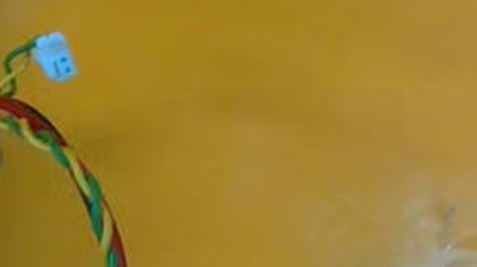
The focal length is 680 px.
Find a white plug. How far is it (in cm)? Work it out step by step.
Pixel: (55, 56)
Edge pixels: (44, 34), (62, 80)
Apparent span = sqrt((62 - 44)^2 + (80 - 34)^2) = 49 px
Actual span: about 1.3 cm
Distance = focal length * actual span / apparent span = 680 * 1.3 / 49 = 18.0 cm
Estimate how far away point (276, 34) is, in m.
0.160
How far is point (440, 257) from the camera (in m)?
0.175
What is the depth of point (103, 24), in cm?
16.7
